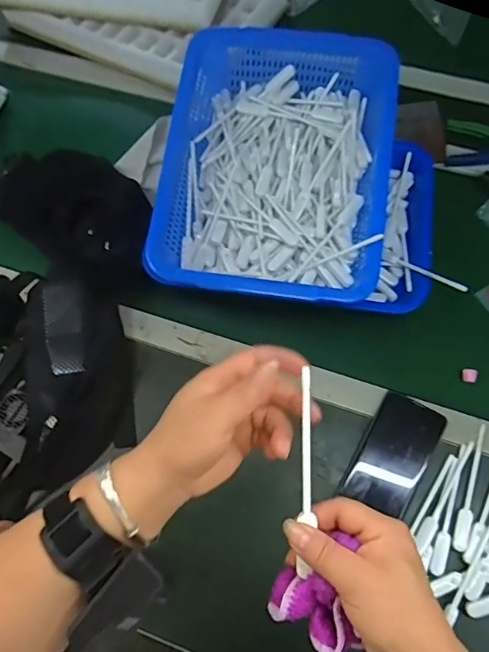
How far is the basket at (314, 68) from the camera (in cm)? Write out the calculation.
Opposite edges: (269, 29), (269, 297)
Real size ≈ 33.8 cm
Apparent size = 297 - 29 = 268 px
Focal length ≈ 500 px
Depth = focal length · real size / apparent size = 500 · 33.8 / 268 = 63.1 cm
